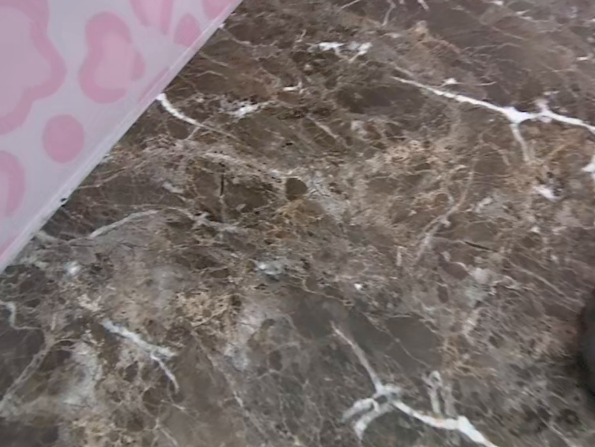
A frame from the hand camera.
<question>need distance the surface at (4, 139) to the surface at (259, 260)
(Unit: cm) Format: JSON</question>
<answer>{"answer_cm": 19.7}</answer>
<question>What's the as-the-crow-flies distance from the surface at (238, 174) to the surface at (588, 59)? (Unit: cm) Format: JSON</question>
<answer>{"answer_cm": 30.3}</answer>
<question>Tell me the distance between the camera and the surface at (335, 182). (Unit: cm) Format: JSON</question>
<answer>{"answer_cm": 30.7}</answer>
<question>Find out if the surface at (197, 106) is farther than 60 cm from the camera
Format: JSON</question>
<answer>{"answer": false}</answer>
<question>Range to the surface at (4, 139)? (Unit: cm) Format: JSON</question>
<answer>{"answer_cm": 34.8}</answer>
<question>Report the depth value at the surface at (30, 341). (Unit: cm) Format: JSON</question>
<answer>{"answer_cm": 28.1}</answer>
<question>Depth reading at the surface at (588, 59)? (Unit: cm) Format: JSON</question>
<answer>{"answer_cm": 33.9}</answer>
